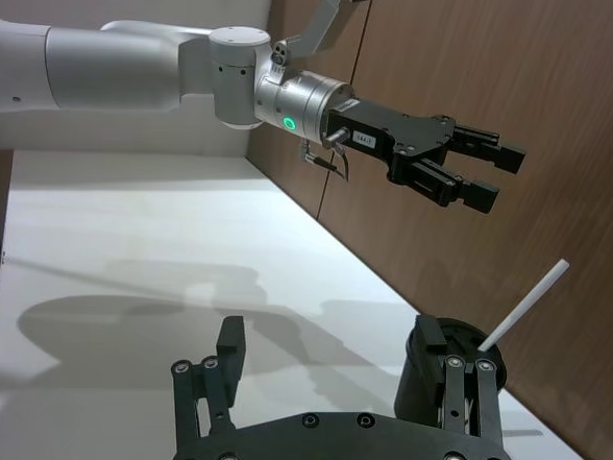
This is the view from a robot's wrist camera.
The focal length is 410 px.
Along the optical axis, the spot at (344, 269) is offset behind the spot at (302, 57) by 32 centimetres.
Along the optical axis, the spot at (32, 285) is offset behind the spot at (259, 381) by 6 centimetres.
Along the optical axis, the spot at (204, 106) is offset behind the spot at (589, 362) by 56 centimetres.
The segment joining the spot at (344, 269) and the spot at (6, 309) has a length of 45 centimetres.
